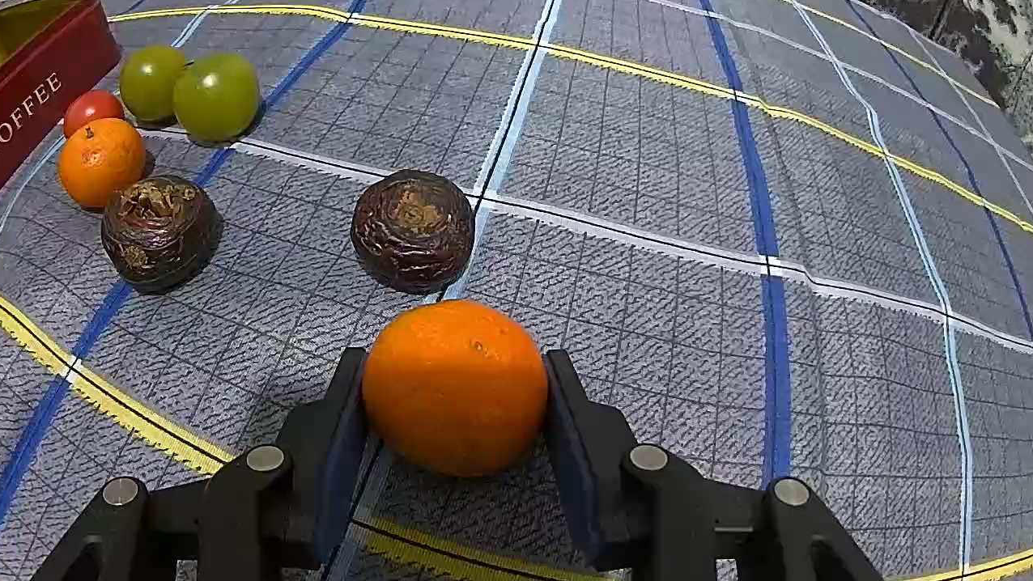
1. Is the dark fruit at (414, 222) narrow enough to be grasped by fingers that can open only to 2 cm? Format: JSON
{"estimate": false}
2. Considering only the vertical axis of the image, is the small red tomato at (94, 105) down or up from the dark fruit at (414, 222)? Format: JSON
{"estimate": "up"}
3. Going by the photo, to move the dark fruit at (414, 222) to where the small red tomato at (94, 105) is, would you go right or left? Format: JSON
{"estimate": "left"}
